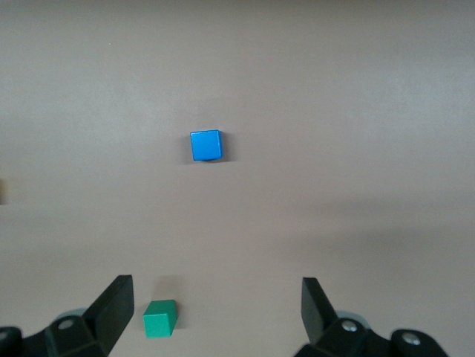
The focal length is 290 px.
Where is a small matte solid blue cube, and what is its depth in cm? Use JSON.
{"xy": [206, 148], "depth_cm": 50.2}
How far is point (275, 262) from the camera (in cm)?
57.4
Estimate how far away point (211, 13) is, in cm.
51.9
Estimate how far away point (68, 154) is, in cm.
55.7
